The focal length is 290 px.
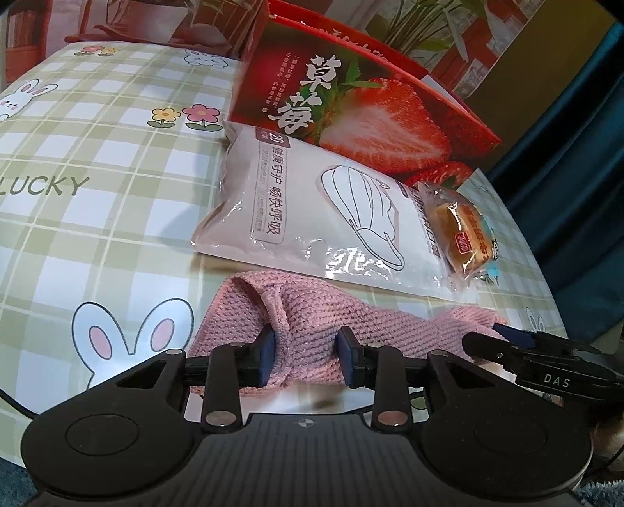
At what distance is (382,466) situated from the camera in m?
0.044

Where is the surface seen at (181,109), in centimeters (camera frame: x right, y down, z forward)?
(-13.0, -15.8, 25.2)

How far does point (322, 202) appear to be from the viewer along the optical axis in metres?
0.213

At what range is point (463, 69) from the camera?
482 millimetres

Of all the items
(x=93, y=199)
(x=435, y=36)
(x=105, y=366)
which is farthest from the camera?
(x=435, y=36)

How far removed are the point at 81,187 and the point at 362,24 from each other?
0.572 m

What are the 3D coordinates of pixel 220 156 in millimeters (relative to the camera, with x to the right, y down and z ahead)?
(-76, -92, 234)

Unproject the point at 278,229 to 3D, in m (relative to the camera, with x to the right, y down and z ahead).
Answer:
(-0.019, -0.022, 0.188)

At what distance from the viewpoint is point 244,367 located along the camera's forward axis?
0.087m

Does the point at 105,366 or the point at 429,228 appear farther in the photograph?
the point at 429,228

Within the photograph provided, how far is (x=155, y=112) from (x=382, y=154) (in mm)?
241

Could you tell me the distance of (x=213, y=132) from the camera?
25.0 cm

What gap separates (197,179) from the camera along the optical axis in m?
0.209

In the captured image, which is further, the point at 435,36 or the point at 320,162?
the point at 435,36

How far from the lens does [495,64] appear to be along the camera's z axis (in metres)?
0.445

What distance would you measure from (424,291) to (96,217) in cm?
25.8

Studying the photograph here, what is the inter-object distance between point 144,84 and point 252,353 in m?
0.334

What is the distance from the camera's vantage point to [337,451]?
0.161ft

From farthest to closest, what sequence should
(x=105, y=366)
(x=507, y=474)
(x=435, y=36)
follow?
(x=435, y=36) > (x=105, y=366) > (x=507, y=474)

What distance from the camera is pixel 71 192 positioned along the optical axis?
0.154 meters

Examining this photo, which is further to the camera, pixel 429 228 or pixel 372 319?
pixel 429 228

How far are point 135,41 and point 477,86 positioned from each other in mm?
740

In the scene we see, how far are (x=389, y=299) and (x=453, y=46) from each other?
60.7 centimetres
